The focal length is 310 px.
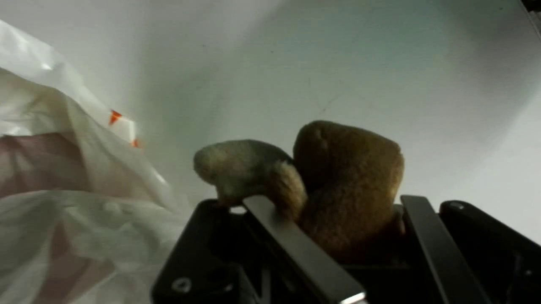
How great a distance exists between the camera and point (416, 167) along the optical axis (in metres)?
0.254

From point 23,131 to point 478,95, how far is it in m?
0.373

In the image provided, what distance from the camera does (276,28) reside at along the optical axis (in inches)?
9.84

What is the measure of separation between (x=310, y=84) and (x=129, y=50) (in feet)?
0.510

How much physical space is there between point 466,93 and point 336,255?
0.207 m

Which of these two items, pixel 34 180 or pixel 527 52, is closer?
pixel 527 52

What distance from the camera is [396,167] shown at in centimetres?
11.8

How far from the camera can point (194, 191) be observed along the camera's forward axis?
10.88 inches

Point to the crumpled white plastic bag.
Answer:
(80, 215)

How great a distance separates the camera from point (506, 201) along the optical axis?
25.0 cm

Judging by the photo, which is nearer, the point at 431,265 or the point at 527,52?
the point at 431,265

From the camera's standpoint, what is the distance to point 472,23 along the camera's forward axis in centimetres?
23.8

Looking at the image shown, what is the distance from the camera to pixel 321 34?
24.8cm

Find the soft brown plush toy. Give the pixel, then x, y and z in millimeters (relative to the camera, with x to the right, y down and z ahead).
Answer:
[351, 182], at (29, 10, 113)

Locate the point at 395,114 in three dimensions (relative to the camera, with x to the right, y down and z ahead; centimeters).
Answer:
(10.0, -3.2, 25.0)

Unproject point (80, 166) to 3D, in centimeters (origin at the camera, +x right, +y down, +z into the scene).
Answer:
(-16.8, 1.1, 27.2)

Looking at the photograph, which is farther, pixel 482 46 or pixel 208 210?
pixel 482 46

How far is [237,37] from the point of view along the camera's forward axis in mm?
253

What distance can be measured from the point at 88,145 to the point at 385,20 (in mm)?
256
